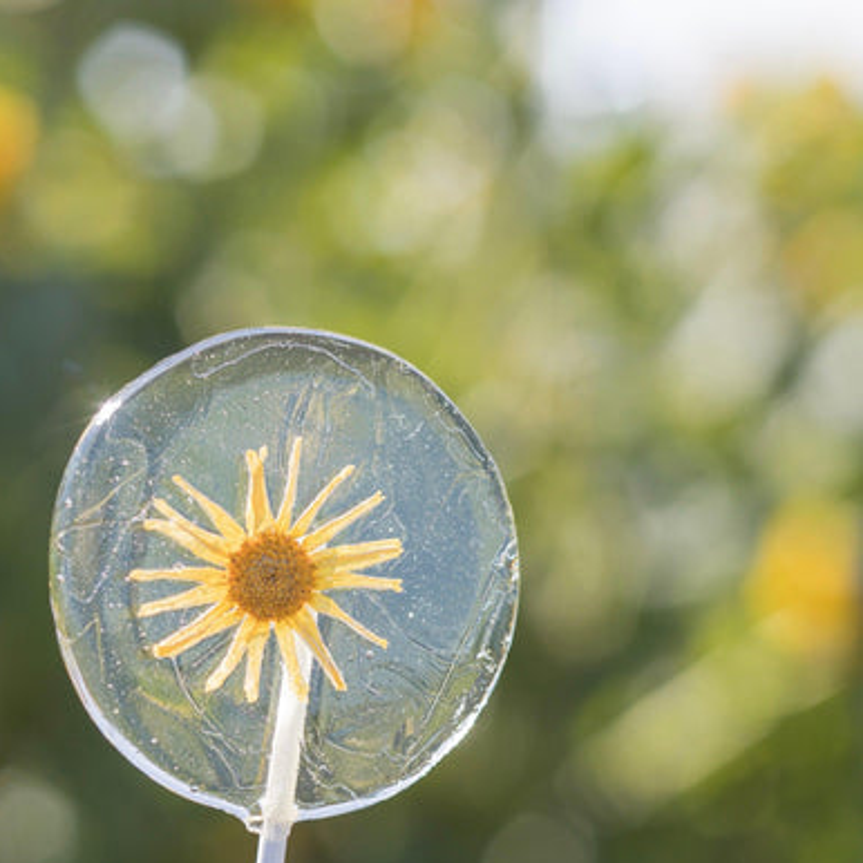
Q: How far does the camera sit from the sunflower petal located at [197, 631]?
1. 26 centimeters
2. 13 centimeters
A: 1.
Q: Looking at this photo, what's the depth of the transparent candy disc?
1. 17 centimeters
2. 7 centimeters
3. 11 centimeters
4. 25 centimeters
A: 4.
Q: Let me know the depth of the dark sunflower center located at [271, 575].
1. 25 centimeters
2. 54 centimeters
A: 1.
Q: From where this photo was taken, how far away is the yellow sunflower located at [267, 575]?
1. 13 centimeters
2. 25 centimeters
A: 2.
